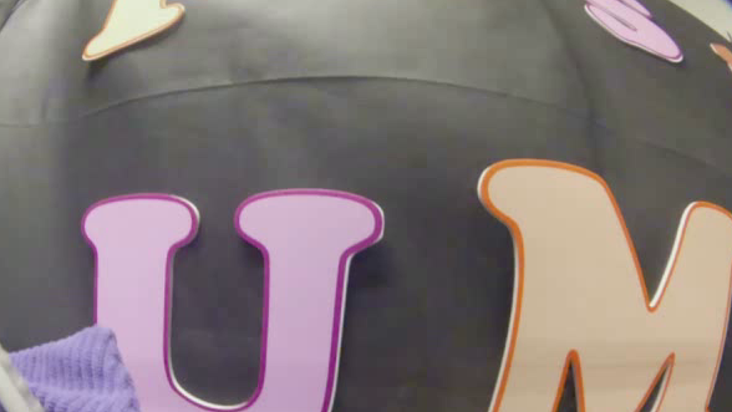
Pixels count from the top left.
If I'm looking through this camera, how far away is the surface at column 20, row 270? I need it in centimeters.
33.7

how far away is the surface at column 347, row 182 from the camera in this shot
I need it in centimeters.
34.8

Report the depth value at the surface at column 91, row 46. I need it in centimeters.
45.3

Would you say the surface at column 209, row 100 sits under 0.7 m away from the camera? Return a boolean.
true

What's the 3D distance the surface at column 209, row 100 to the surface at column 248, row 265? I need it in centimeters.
20.8

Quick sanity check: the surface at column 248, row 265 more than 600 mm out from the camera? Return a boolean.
false

